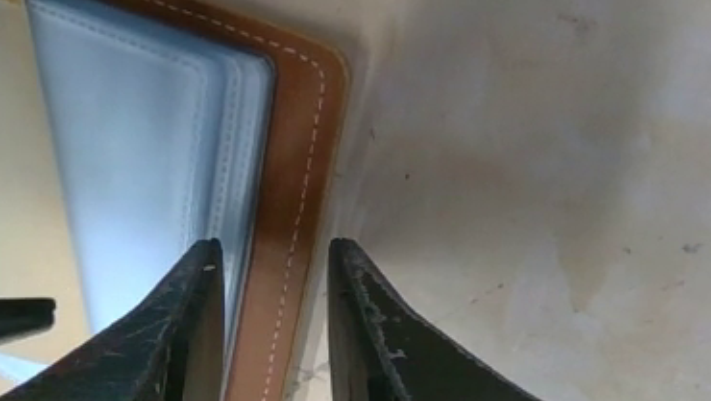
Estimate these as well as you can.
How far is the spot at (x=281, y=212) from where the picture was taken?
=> 150mm.
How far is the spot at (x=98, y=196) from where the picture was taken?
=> 154mm.
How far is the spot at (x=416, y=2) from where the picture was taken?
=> 130mm.
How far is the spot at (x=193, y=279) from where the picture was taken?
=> 119mm.
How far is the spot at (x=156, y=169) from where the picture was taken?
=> 147mm.
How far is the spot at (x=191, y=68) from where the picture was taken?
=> 136mm.
